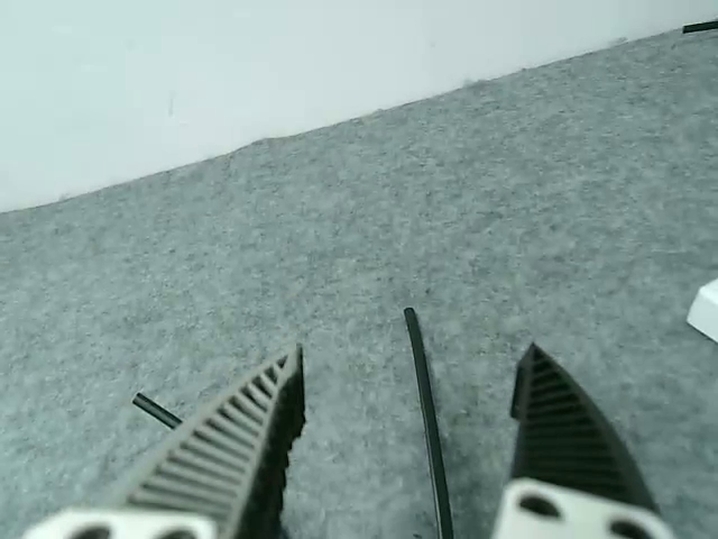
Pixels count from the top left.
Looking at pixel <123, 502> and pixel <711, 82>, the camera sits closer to pixel <123, 502>.
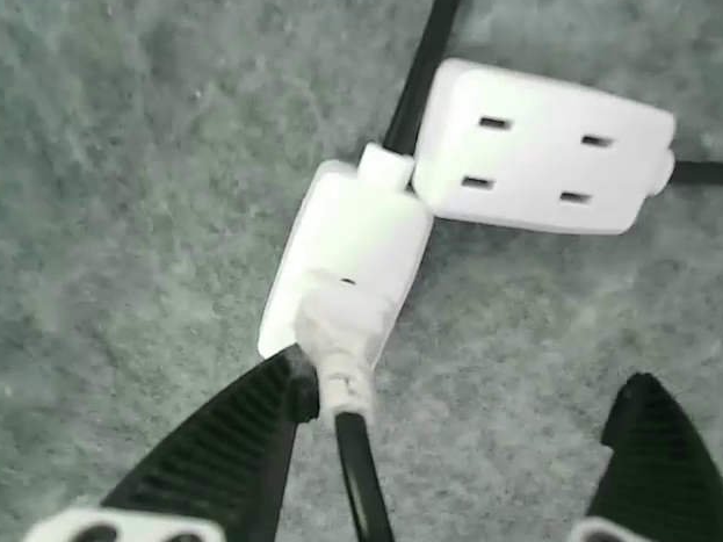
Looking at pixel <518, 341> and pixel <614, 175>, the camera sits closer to pixel <614, 175>.
